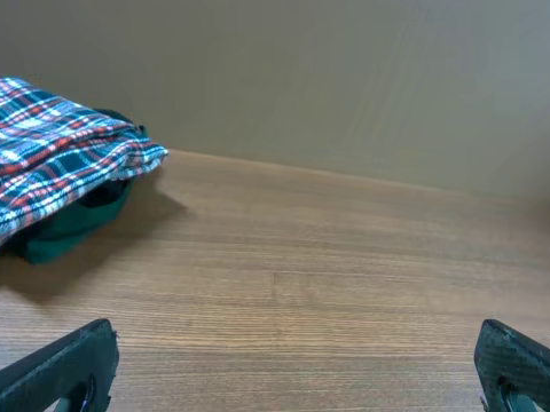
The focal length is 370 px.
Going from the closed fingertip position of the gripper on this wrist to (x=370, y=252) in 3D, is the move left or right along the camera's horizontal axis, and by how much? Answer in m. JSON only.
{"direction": "right", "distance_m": 0.113}

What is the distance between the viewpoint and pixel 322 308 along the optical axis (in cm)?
35.5

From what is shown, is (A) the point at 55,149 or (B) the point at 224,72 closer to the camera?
(A) the point at 55,149

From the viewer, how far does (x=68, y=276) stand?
335mm

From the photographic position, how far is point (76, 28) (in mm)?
514

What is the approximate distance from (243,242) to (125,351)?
0.18 metres

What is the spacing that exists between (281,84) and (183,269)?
336 mm

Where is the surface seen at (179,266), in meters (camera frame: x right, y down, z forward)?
(-0.093, 0.059, 0.372)

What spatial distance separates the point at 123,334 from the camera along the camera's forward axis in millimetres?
293

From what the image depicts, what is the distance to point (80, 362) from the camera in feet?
0.27

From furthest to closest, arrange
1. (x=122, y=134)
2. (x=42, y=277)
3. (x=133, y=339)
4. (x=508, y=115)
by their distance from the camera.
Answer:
1. (x=508, y=115)
2. (x=122, y=134)
3. (x=42, y=277)
4. (x=133, y=339)

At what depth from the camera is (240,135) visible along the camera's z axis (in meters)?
0.61

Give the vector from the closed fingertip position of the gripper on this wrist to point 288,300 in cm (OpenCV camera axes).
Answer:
(0.8, 5.7, 26.2)

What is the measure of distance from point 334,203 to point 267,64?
0.23 meters

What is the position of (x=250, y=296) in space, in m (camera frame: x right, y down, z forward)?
(-0.023, 0.086, 0.353)

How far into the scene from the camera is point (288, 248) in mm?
430

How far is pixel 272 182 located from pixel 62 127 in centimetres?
28.1

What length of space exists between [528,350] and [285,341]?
261 millimetres

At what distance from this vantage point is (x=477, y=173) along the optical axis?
2.243ft

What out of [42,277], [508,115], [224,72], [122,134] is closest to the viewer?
[42,277]

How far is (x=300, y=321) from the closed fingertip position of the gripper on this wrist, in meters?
0.25

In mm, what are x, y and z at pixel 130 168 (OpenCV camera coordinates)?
(-147, -38, 389)

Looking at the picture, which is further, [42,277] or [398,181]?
[398,181]

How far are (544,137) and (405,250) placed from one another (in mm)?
420

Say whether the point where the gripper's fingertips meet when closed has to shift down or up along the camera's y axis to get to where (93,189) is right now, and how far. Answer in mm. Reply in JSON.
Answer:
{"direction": "up", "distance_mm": 50}

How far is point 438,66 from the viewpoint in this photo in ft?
1.88

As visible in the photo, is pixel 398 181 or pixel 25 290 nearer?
pixel 25 290
